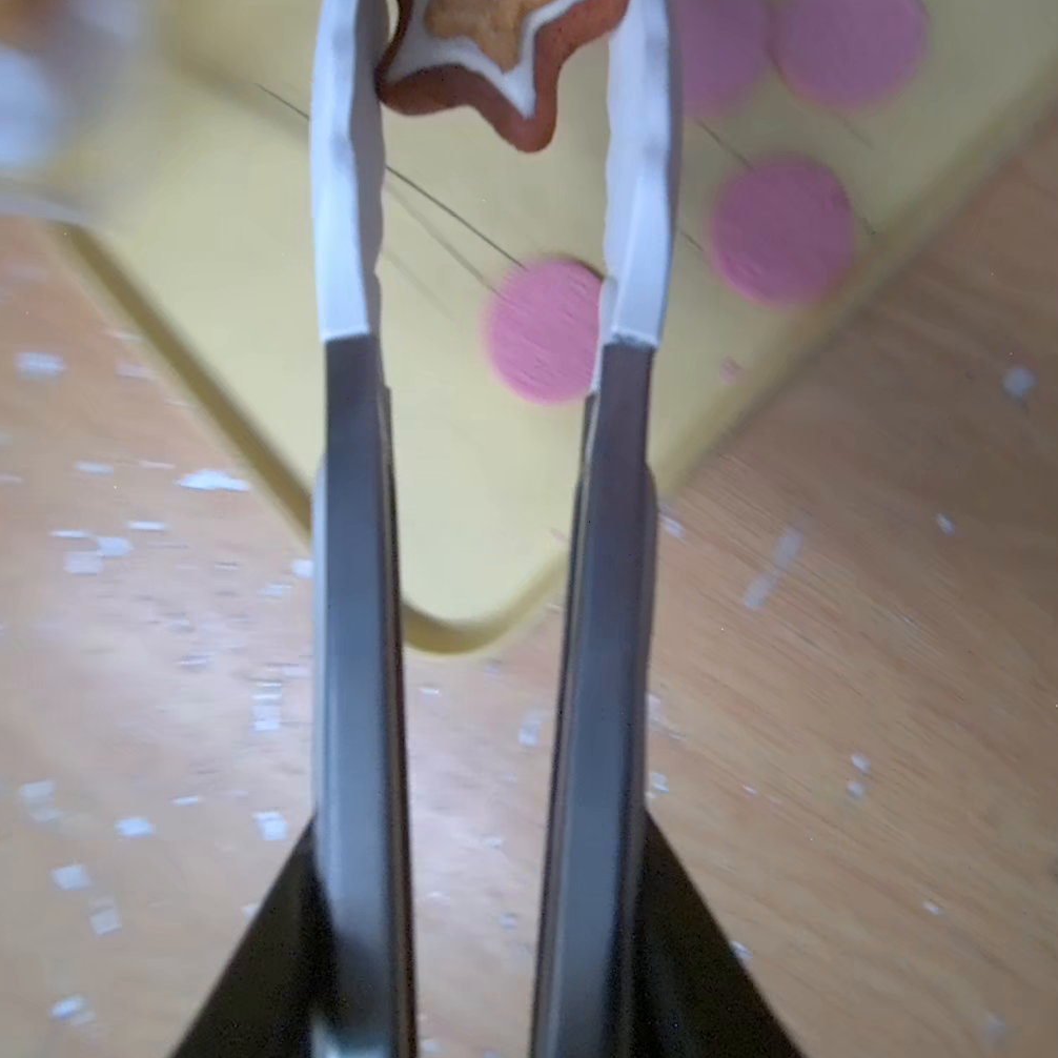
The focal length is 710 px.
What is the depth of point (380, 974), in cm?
6.7
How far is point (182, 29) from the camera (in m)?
0.251
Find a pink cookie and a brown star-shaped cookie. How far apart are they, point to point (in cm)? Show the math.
Pink cookie: at (782, 223), depth ≈ 21.9 cm
Brown star-shaped cookie: at (502, 0), depth ≈ 11.7 cm
Offset in the image plane ≈ 9.3 cm
Depth offset = 21.9 − 11.7 = 10.2 cm
Total distance = √(offset in the image plane² + depth offset²) = √(9.3² + 10.2²) = 13.8 cm
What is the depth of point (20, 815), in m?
0.249
